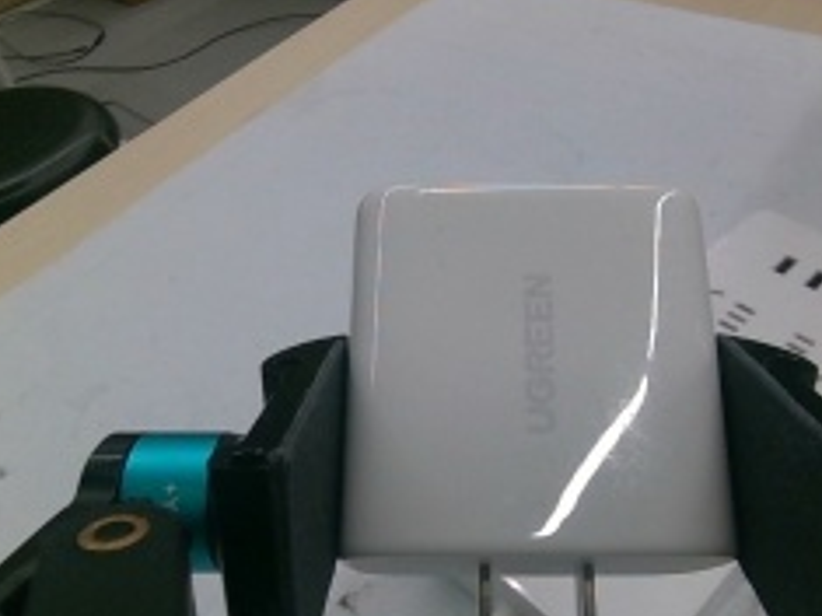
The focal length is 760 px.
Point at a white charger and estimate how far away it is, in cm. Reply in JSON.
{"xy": [536, 463], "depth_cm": 9.0}
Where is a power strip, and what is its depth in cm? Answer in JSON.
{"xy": [809, 295], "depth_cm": 30.4}
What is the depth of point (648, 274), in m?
0.095
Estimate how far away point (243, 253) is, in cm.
38.5
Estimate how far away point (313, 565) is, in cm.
8.2
